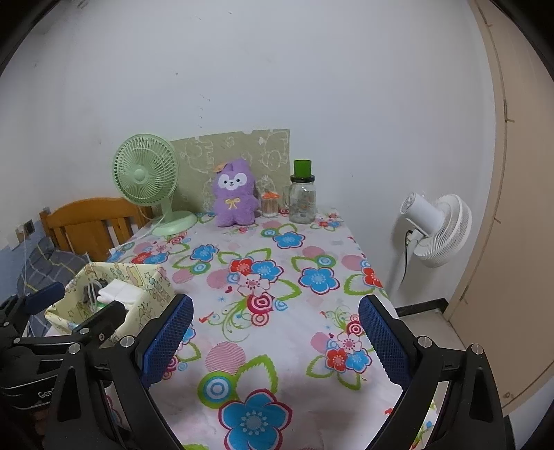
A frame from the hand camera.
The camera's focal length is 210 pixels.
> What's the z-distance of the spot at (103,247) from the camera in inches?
32
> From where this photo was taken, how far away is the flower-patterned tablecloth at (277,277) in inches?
17
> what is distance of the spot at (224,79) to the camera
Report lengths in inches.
22
